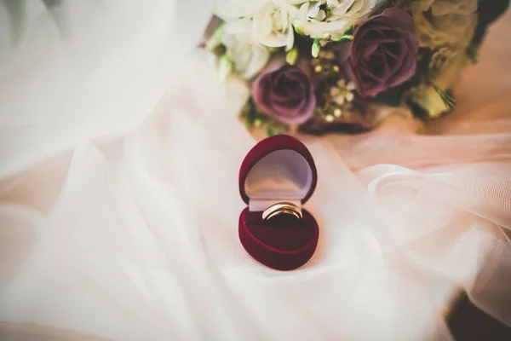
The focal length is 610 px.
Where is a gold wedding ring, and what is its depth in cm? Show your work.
Position in the image: (282, 210)
Edges: (262, 212), (301, 210)
Size in the image = √((301 - 262)² + (212 - 210)²) = 39 px
Physical size ≈ 2.3 cm
Distance = focal length × physical size / size in the image = 610 × 2.3 / 39 = 36.0 cm
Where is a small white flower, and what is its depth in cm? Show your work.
Position in the image: (244, 49)
Edges: (232, 21), (255, 75)
Size in the image = √((255 - 232)² + (75 - 21)²) = 59 px
Physical size ≈ 3.8 cm
Distance = focal length × physical size / size in the image = 610 × 3.8 / 59 = 39.3 cm
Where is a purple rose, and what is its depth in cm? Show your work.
Position in the image: (382, 52)
Edges: (362, 95), (402, 10)
Size in the image = √((402 - 362)² + (95 - 10)²) = 94 px
Physical size ≈ 6.1 cm
Distance = focal length × physical size / size in the image = 610 × 6.1 / 94 = 39.6 cm
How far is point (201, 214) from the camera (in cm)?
37.2
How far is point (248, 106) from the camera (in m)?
0.429
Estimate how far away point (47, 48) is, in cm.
38.3
